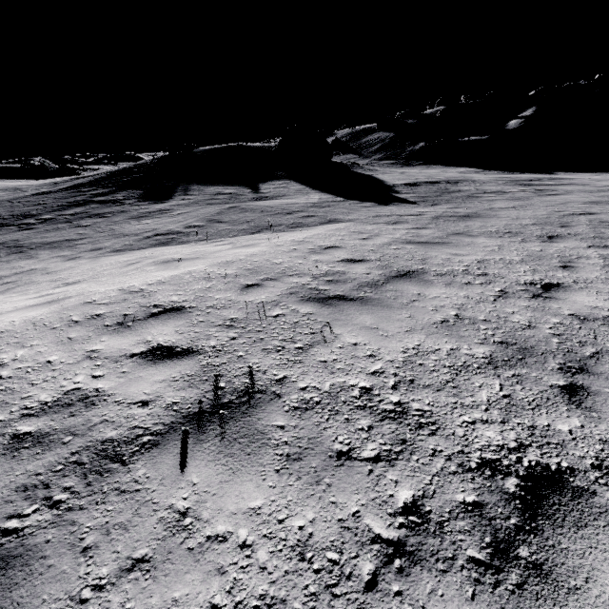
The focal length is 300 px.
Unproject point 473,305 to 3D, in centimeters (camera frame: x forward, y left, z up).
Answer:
(434, -241, -2)

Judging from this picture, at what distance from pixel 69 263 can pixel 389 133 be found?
78523 mm

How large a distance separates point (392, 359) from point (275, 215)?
9.85m

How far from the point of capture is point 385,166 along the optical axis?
54875mm

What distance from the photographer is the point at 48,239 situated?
13.0 metres

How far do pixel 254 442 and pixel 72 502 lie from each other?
3.58ft

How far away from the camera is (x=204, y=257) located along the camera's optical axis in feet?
22.2

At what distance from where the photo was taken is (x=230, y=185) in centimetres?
2062

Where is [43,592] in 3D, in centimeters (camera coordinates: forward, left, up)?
(141, 121, -133)

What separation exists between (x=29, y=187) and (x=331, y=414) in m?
46.0

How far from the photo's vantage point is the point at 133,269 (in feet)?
22.0

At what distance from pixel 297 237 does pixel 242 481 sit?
6888 millimetres

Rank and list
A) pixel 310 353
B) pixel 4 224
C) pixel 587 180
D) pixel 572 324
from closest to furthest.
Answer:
pixel 310 353 < pixel 572 324 < pixel 4 224 < pixel 587 180

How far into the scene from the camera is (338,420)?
7.89 ft

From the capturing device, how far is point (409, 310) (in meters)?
4.25

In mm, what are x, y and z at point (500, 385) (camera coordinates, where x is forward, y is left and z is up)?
(2842, -1825, -759)

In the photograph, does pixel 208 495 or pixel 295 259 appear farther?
pixel 295 259

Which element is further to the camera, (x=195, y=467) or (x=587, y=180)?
(x=587, y=180)

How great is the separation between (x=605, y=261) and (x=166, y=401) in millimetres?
8086

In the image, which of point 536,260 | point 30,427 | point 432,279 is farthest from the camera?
point 536,260

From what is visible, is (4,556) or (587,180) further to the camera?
(587,180)

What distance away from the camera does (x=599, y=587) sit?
1.47m

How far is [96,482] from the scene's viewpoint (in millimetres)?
1896
